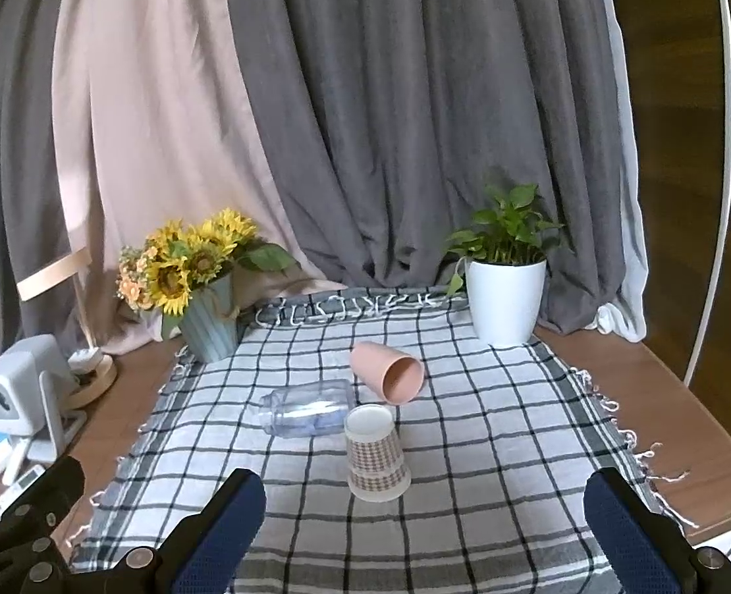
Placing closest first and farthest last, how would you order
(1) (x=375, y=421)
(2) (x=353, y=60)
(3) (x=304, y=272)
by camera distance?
(1) (x=375, y=421)
(2) (x=353, y=60)
(3) (x=304, y=272)

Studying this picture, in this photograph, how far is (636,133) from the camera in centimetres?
57.1

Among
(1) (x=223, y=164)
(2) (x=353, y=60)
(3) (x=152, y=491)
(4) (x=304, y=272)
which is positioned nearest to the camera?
(3) (x=152, y=491)

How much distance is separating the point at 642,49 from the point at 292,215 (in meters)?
0.753

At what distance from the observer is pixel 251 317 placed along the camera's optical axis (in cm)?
85.2

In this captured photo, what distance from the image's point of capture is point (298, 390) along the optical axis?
57.6 centimetres

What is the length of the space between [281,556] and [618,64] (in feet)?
2.939

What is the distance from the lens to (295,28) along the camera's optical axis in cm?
61.9

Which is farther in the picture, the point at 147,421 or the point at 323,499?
the point at 147,421

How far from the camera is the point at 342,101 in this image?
671 mm

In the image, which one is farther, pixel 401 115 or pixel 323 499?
pixel 401 115

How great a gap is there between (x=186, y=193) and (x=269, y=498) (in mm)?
617

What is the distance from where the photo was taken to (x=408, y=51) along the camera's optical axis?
23.66 inches

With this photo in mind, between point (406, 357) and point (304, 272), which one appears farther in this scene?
point (304, 272)

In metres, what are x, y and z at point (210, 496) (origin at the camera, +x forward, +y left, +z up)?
(0.434, 0.201, -0.235)

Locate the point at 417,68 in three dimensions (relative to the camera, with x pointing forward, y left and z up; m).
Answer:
(0.613, -0.074, 0.394)

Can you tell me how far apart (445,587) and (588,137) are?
2.188 feet

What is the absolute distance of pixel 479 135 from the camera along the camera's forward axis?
0.674 meters

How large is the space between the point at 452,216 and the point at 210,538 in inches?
29.91

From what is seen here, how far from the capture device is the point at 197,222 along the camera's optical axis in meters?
0.786

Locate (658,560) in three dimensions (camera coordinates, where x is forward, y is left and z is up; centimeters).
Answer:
(5.2, -5.7, -5.1)

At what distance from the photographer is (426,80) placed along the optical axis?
0.627 metres

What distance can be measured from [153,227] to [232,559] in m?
0.821
